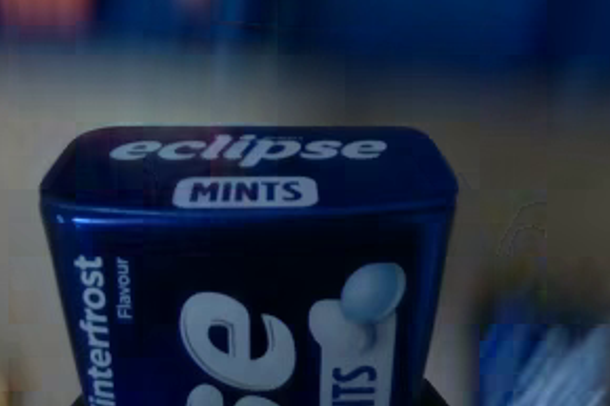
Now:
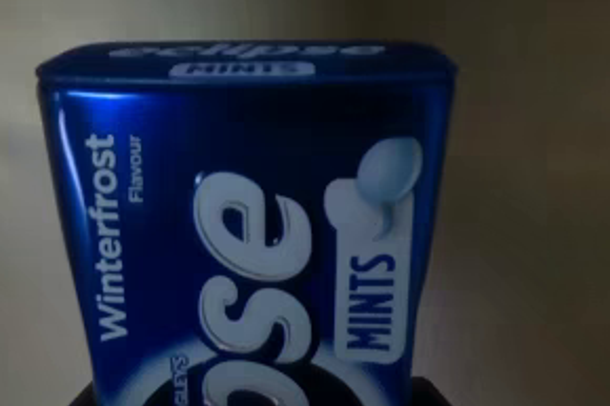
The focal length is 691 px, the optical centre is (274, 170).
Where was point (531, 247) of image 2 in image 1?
out of view
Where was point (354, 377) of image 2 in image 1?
moved
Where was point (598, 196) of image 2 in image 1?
out of view
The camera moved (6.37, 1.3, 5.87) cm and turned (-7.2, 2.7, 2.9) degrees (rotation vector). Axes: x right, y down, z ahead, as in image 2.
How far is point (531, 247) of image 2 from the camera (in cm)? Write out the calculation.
In image 1: out of view, so can't triangulate
Depth ≈ 19.6 cm
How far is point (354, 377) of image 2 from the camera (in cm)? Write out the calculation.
In image 1: it moved, so can't triangulate
Depth ≈ 6.8 cm
